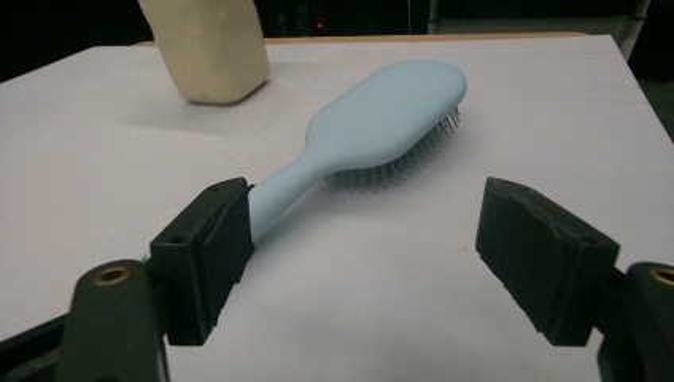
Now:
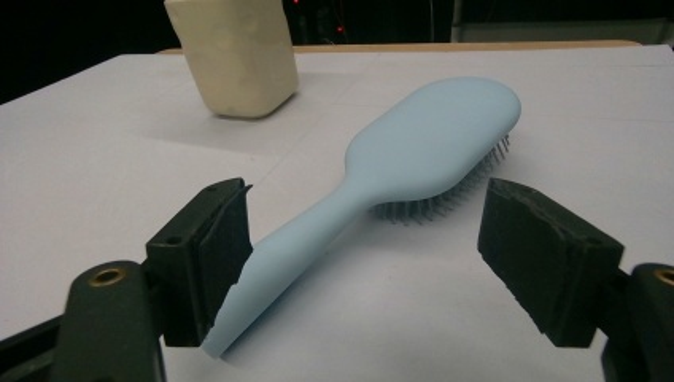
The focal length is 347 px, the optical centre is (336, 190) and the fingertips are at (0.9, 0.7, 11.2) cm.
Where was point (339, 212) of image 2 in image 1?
[296, 178]
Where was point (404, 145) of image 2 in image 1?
[358, 119]
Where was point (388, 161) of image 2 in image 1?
[343, 133]
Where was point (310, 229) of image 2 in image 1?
[270, 194]
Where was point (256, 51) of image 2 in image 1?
[226, 38]
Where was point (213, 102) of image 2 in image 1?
[186, 89]
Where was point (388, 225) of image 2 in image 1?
[346, 193]
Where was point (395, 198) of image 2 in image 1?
[348, 166]
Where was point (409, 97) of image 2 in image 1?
[366, 78]
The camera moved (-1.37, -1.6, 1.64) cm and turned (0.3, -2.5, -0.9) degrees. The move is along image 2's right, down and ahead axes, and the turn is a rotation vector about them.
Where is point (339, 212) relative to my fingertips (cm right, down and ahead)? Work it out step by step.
Same point in image 1: (296, 178)
Lens distortion: small
Corrected for the turn = (296, 178) rotated by (-0.3, 2.5, 0.9) degrees = (311, 179)
Parallax in y = 179 - 212 = -33 px
Pixels from centre = 179 - 190 = -11 px
Depth = (focal length × move down - pixels from centre × move ahead) / parallax = (347 × (-1.6) - (-11) × 1.64) / (-33) = (-555.2 - (-18.04)) / (-33) = -537.16 / (-33) = 16.3 cm
Right of the camera = (x - centre x) × depth / focal length = (339 - 336) × 16.3 / 347 = 0.1 cm
Down from the camera = (y - centre y) × depth / focal length = (212 - 190) × 16.3 / 347 = 1.0 cm
Offset = (right, down, depth) - fingertips = (0.1, 1.0, 16.3) - (0.9, 0.7, 11.2) = (-0.8, 0.3, 5.1) cm
Between the fingers? no
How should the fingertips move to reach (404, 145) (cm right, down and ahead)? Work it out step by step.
Same point in image 1: (358, 119)
Lens distortion: small
Corrected for the turn = (358, 119) rotated by (-0.3, 2.5, 0.9) degrees = (374, 121)
Parallax in x = 374 - 404 = -30 px
Pixels from centre = 374 - 336 = 38 px
Depth = (focal length × move right - pixels from centre × move ahead) / parallax = (347 × (-1.37) - 38 × 1.64) / (-30) = (-475.39 - 62.32) / (-30) = -537.71 / (-30) = 17.9 cm
Right of the camera = (x - centre x) × depth / focal length = (404 - 336) × 17.9 / 347 = 3.5 cm
Down from the camera = (y - centre y) × depth / focal length = (145 - 190) × 17.9 / 347 = -2.3 cm
Offset = (right, down, depth) - fingertips = (3.5, -2.3, 17.9) - (0.9, 0.7, 11.2) = (2.6, -3.0, 6.7) cm
Between the fingers? no
